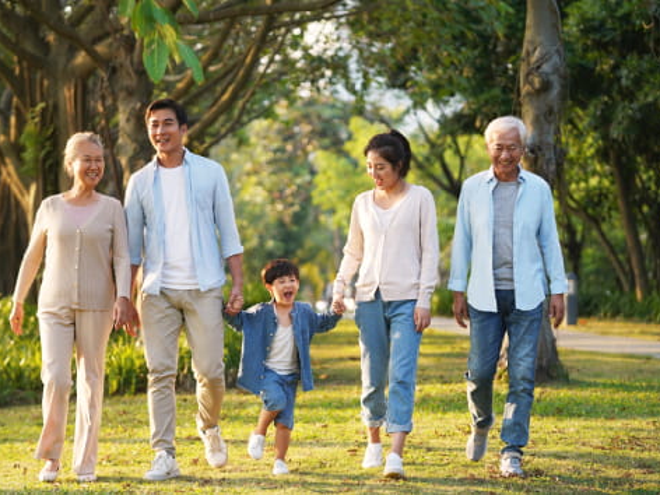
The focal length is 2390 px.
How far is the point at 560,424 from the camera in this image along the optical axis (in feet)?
57.3

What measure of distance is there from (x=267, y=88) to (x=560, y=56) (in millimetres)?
20148

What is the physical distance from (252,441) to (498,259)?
5.91ft

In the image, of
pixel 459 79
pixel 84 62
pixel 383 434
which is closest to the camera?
pixel 383 434

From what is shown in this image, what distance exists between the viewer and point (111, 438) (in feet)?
57.5

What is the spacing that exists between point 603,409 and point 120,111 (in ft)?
25.7

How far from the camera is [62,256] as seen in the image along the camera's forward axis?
13.3m

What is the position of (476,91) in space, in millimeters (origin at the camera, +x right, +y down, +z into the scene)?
(2598, -2772, 42476)

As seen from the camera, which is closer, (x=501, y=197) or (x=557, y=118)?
(x=501, y=197)

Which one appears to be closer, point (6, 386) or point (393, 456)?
point (393, 456)

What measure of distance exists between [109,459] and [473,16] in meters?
24.1

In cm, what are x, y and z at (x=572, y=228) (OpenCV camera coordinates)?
(615, -48, 6060)

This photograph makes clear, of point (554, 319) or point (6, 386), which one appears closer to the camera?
point (554, 319)

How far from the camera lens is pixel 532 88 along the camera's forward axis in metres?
22.1

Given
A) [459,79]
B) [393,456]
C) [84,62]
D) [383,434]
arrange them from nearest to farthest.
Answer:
[393,456] < [383,434] < [84,62] < [459,79]

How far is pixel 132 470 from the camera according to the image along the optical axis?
14.2 meters

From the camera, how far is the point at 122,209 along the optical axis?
13613 mm

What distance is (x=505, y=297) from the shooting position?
13.3 metres

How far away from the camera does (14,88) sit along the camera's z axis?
102ft

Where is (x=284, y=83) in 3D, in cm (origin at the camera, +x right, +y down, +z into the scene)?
(-71, -256, 3716)

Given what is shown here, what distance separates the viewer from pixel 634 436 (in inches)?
637

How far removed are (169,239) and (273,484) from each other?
60.5 inches

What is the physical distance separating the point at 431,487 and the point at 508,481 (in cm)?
51
